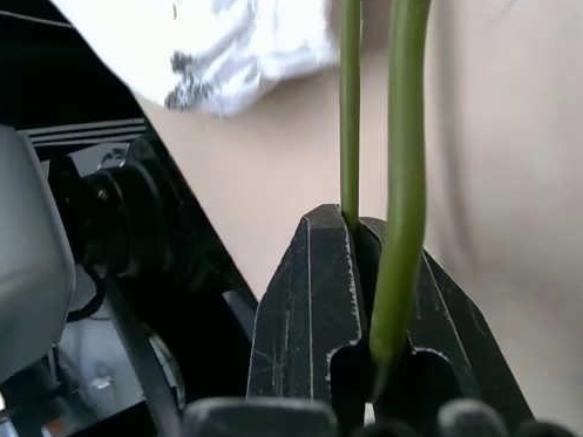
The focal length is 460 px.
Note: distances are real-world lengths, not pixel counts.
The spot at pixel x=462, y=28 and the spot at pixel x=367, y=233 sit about 5.0 cm from each other.
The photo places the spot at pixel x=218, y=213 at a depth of 18.1 cm.
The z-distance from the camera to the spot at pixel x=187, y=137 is 18.0 cm.
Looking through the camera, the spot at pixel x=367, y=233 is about 8.2 cm away.
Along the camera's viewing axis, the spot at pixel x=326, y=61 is 10.9 cm out.
